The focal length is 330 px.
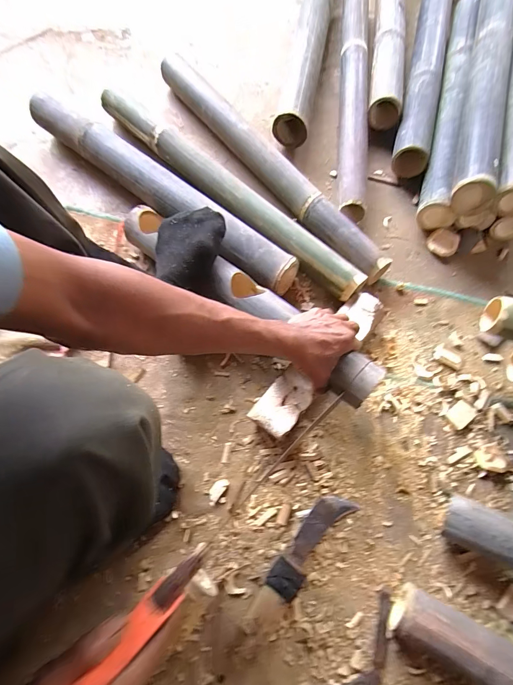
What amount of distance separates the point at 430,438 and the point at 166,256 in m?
0.54

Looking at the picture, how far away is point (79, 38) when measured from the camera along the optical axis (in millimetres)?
907

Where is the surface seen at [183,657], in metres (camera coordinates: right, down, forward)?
(-0.106, 0.461, 0.447)

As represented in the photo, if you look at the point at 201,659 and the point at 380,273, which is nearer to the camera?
the point at 201,659

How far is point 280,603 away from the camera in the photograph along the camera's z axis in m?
0.44

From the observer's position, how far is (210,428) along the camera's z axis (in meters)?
0.58

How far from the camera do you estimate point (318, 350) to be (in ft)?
1.49

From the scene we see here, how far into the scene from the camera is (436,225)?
2.232ft

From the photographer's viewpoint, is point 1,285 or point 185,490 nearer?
point 1,285

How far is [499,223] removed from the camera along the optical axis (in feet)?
2.15

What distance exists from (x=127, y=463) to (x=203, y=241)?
0.41m

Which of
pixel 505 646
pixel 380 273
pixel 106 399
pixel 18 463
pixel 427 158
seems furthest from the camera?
pixel 427 158

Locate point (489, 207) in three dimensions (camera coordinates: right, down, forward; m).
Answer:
(0.440, -0.247, 0.620)

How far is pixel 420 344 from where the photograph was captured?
0.61 metres

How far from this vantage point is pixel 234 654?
0.45m

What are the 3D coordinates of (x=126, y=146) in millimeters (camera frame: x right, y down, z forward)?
(-244, -368, 725)

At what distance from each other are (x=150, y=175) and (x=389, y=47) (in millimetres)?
594

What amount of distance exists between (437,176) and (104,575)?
3.008ft

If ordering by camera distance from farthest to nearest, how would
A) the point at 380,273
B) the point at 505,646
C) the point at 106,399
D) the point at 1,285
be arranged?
the point at 380,273 → the point at 505,646 → the point at 1,285 → the point at 106,399

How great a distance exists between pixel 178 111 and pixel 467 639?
43.75 inches

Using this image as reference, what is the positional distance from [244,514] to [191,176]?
65.5 centimetres

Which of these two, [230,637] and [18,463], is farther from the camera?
[230,637]

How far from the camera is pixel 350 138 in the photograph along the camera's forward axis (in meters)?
0.72
